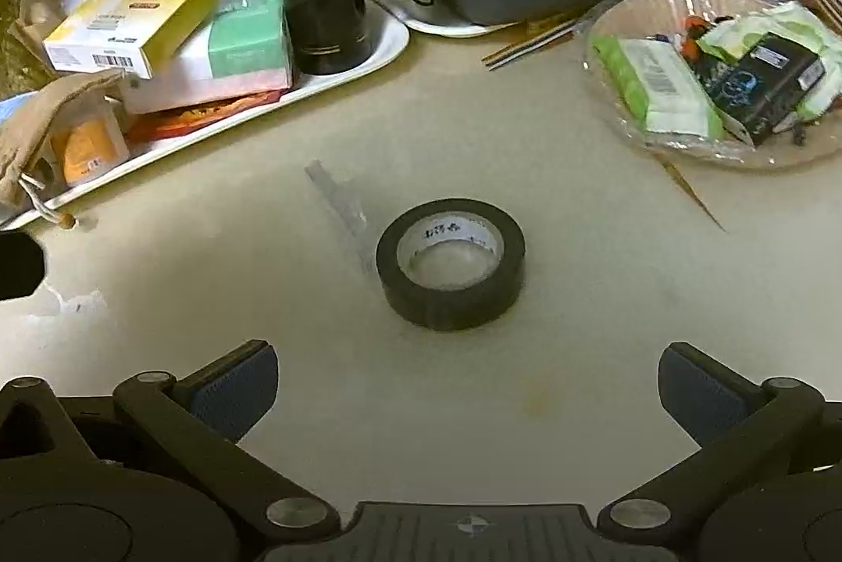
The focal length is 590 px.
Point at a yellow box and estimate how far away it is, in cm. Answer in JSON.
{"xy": [137, 16], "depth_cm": 35.7}
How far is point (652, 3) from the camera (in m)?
0.459
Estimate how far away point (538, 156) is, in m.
0.364
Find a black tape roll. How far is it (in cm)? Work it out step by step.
Position in the image: (445, 309)
Edge pixels: (376, 264), (523, 264)
Size in pixels = 523 - 376 = 147 px
True size ≈ 7.1 cm
Distance from the camera = focal length · true size / size in pixels = 590 · 7.1 / 147 = 28.5 cm
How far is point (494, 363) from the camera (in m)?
0.259
